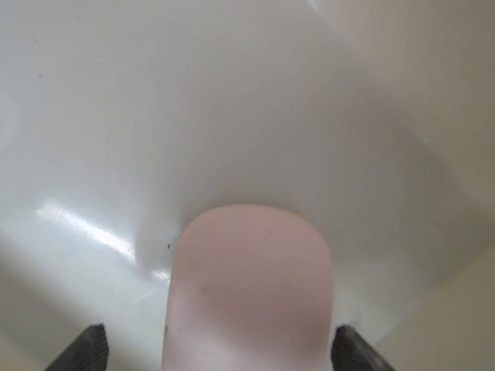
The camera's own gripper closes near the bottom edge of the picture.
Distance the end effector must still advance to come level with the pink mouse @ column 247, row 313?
Approximately 0.006 meters.
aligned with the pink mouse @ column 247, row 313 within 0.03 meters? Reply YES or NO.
YES.
